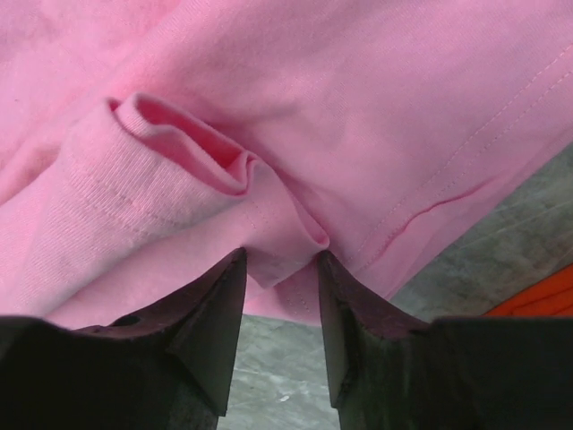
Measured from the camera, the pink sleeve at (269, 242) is fifteen centimetres away.
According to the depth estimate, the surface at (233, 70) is twelve centimetres from the camera.
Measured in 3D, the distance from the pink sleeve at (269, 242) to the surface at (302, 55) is seven centimetres.
